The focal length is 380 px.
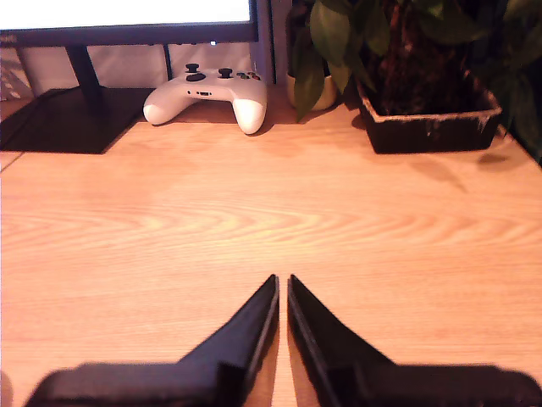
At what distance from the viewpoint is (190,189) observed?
366mm

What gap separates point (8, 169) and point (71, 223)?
0.149m

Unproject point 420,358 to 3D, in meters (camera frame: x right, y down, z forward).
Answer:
(0.081, 0.087, 0.217)

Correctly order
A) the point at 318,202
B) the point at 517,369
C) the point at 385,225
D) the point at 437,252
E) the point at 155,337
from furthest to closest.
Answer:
the point at 318,202 > the point at 385,225 > the point at 437,252 > the point at 155,337 > the point at 517,369

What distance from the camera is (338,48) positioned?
0.368 m

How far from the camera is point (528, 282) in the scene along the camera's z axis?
0.252 metres

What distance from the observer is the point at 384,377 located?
0.180 feet

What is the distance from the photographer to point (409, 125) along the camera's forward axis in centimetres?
36.9

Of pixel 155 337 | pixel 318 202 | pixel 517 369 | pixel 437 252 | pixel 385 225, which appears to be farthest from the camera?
pixel 318 202

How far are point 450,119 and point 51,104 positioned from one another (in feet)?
1.702

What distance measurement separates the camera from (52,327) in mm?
252

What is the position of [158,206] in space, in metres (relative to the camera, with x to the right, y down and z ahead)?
(-0.106, 0.003, 0.347)

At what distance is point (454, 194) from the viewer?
12.93 inches

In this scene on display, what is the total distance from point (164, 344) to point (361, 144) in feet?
0.909

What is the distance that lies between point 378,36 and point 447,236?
214mm

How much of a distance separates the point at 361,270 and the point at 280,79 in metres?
0.374

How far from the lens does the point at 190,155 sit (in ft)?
1.362

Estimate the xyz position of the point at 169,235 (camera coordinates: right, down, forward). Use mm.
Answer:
(-87, 26, 315)

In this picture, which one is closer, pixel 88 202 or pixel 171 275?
pixel 171 275

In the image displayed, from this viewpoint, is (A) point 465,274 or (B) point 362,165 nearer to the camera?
(A) point 465,274

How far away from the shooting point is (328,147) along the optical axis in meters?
0.407

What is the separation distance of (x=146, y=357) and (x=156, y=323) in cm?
2.3

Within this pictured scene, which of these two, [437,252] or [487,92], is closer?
[437,252]
